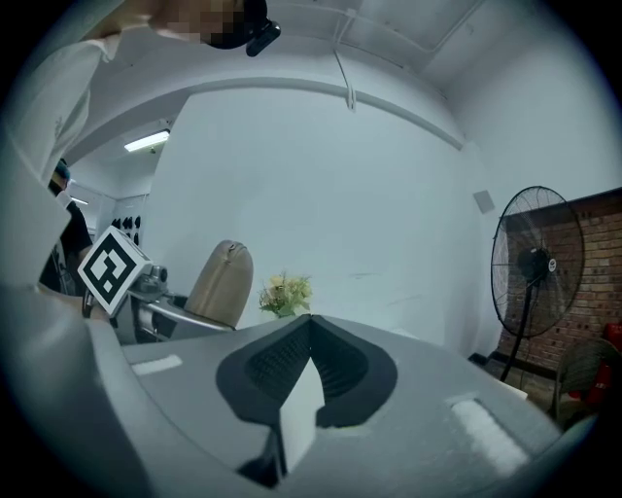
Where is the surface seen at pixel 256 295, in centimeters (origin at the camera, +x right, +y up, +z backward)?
(-20.6, -17.7, -50.9)

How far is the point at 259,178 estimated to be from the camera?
0.548m

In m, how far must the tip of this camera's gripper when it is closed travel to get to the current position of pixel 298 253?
0.445

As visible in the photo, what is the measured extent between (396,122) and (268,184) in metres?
0.963

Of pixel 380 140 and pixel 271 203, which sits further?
pixel 380 140

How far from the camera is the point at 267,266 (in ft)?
1.728

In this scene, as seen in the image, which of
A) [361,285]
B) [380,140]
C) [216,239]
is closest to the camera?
[216,239]

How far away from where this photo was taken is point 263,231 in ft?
1.754

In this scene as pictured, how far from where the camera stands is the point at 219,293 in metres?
0.144

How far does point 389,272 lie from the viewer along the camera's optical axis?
610 mm

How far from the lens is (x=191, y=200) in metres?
0.493

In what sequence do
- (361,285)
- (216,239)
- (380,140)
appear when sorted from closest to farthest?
(216,239) → (361,285) → (380,140)

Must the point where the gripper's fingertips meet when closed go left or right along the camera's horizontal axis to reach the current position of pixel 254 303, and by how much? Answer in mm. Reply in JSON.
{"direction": "left", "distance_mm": 208}

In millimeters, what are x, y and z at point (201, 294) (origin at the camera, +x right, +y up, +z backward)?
(-121, -52, -135)

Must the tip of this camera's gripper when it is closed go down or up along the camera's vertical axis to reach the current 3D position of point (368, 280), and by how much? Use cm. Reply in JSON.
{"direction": "down", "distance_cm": 8.8}

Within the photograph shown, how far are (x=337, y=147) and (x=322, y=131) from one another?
0.116 meters

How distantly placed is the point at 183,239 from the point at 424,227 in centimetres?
114.0

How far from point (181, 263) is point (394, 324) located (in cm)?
96.5

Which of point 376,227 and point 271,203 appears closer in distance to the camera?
point 271,203

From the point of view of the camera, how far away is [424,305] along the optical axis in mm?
643

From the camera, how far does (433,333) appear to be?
654 millimetres

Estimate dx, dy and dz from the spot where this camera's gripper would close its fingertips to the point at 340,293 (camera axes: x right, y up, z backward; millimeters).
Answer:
(120, -129, -455)

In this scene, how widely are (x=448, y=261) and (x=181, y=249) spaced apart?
4.501 feet

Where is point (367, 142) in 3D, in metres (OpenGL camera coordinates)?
(0.298, 0.560, -0.663)

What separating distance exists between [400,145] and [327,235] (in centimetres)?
76.3

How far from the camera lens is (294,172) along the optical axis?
1.889ft
